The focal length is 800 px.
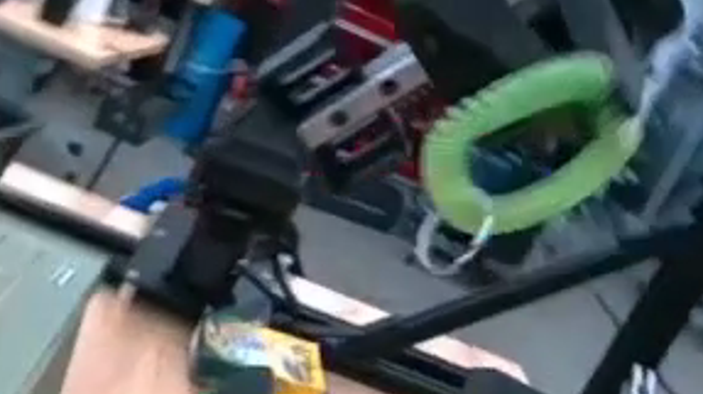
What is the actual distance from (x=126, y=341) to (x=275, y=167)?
17.2cm

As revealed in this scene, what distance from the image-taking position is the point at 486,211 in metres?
0.21

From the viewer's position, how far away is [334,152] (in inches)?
11.71

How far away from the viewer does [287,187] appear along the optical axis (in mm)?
612

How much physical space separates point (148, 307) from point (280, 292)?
116mm

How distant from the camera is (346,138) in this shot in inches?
11.61

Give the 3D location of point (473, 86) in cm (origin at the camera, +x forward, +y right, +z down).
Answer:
(24.4, 3.6, -3.2)

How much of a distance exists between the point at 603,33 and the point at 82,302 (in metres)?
0.20

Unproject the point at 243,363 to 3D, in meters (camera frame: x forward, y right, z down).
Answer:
(0.563, -0.078, 0.121)

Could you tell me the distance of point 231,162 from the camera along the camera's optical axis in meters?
0.60

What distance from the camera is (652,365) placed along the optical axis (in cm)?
66.9

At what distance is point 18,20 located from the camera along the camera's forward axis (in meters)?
1.74

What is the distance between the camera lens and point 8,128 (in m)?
0.27

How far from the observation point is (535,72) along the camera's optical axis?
0.636ft

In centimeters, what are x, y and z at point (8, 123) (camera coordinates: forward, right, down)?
(28.8, -12.7, -2.7)

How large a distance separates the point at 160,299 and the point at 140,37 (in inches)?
65.05

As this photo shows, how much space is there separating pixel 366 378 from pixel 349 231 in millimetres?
3273
